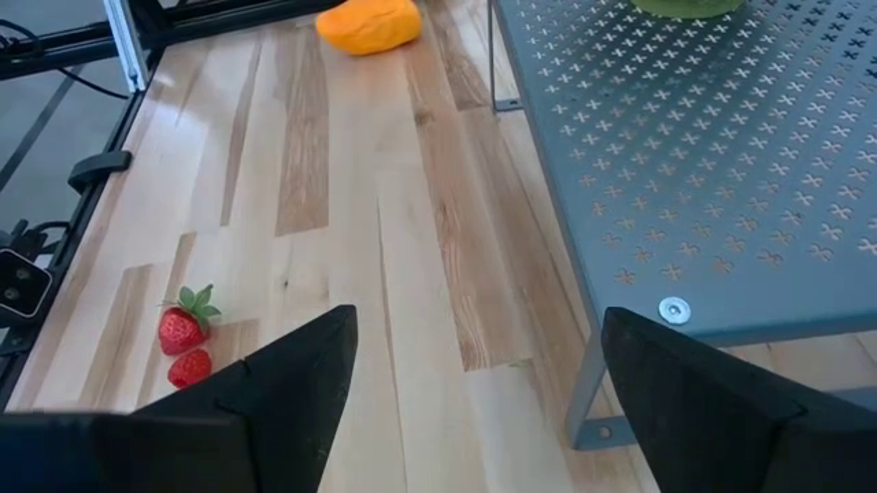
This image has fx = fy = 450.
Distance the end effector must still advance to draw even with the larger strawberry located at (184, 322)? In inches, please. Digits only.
6.7
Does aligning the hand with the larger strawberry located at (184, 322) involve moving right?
no
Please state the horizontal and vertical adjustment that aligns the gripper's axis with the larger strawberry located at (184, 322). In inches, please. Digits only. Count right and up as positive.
[-7.3, -3.8]
